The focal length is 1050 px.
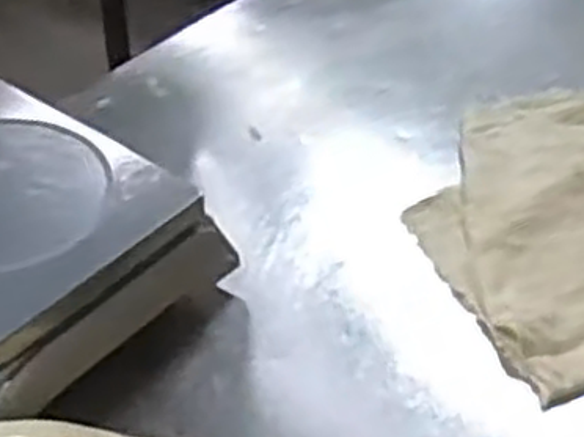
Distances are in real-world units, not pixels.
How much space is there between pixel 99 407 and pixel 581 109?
63.9cm

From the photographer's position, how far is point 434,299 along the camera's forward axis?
36.58 inches

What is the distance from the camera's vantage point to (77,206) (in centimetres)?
85.1

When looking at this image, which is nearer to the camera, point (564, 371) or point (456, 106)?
point (564, 371)

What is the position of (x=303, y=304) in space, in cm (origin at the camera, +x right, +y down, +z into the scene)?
(1.0, 7.7, 94.4)

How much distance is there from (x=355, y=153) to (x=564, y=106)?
24.2cm

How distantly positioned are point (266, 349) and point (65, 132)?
9.99 inches

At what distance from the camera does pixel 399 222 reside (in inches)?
40.03

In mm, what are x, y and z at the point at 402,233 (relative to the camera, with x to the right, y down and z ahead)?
(104, 15, 1005)

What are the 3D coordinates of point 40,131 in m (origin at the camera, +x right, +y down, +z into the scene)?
(-0.217, -0.075, 0.906)

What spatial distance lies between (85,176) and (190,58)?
399 millimetres

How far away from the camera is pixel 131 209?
856mm

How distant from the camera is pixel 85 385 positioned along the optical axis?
87.4 cm

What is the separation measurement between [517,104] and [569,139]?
7.3 cm

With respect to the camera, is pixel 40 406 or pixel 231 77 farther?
pixel 231 77

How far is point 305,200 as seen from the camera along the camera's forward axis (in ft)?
3.491

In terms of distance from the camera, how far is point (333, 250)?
99.5 cm

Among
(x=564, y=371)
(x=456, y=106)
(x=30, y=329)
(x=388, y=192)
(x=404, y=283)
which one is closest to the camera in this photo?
(x=30, y=329)

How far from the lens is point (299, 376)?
87.4cm

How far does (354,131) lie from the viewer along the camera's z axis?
114.8 cm

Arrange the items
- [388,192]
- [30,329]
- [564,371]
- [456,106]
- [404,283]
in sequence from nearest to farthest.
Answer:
[30,329], [564,371], [404,283], [388,192], [456,106]

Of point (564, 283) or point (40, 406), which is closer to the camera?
point (40, 406)

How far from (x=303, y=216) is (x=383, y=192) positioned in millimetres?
84
